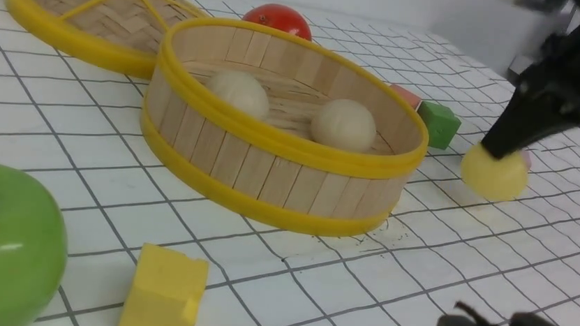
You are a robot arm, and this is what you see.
Along the camera's viewing axis, the green cube seen at column 439, row 124 is 65.3cm out.
The photo places the point at column 256, row 196 at a depth of 41.5cm.
Measured from the camera, the point at column 169, row 121 is 43.0cm away.
The camera depth at the point at column 395, row 246 is 47.1cm.
Of the point at column 250, row 23 and the point at column 400, row 255, the lower depth value goes to the point at column 400, row 255.
